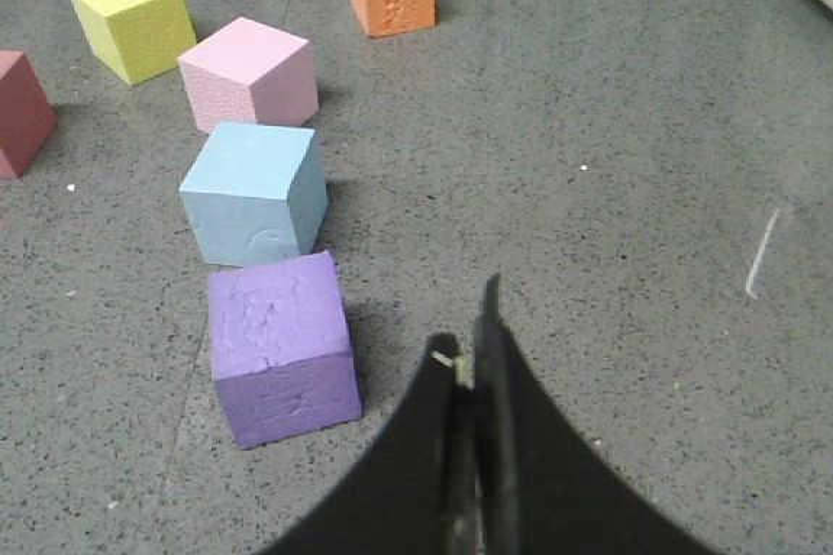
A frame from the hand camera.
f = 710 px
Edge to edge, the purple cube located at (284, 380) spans 5.8cm.
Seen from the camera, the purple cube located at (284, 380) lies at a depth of 31.2cm.
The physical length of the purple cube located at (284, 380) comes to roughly 8.2cm.
